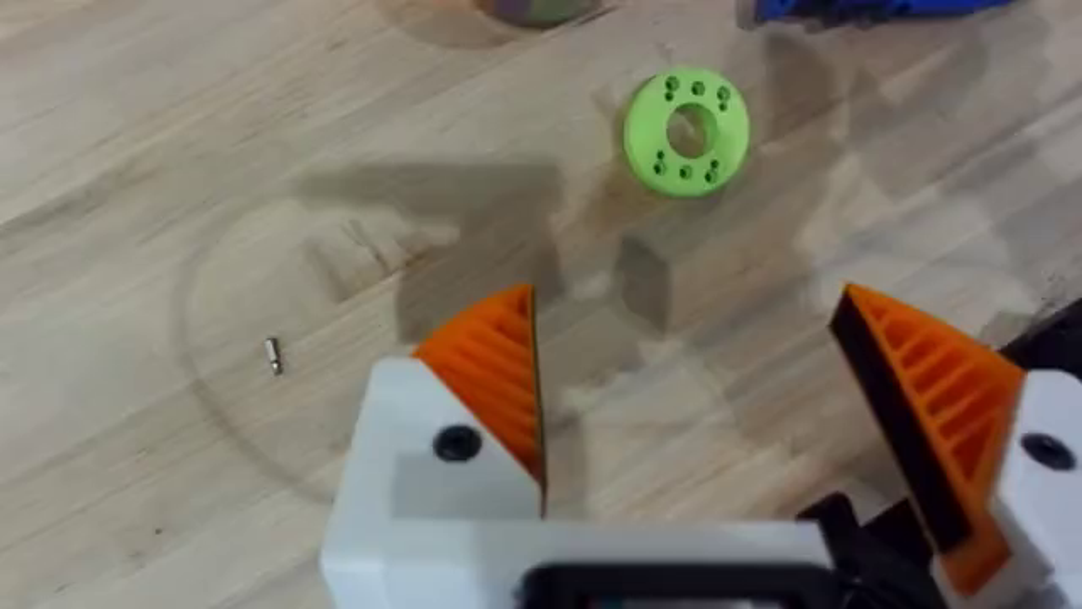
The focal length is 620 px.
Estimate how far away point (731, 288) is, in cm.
47.1
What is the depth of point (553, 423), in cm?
44.7
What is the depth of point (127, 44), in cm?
39.0
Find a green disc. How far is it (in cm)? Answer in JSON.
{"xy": [694, 90], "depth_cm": 44.1}
